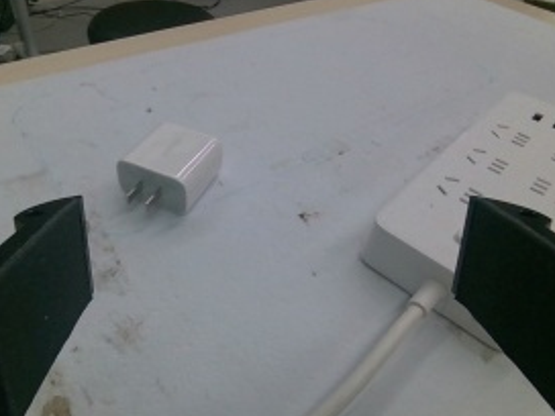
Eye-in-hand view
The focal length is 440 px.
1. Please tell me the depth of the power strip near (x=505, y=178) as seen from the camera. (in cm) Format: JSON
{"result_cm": 27.8}
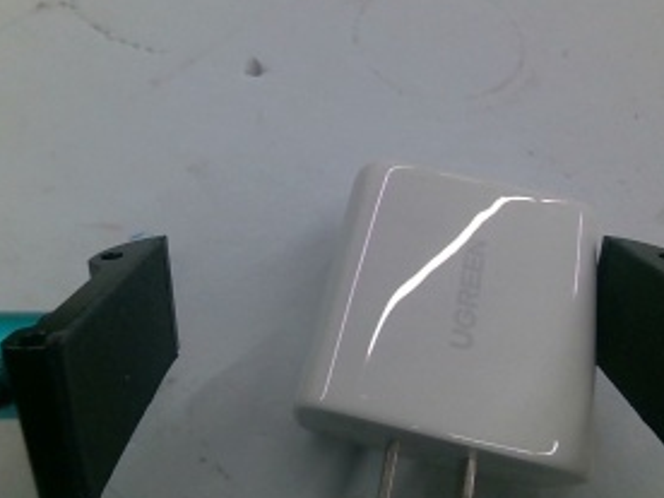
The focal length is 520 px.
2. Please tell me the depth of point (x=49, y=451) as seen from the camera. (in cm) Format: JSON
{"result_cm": 6.5}
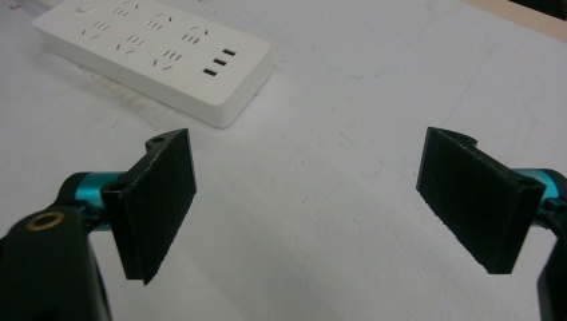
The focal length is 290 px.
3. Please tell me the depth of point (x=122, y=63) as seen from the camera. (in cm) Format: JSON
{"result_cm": 24.2}
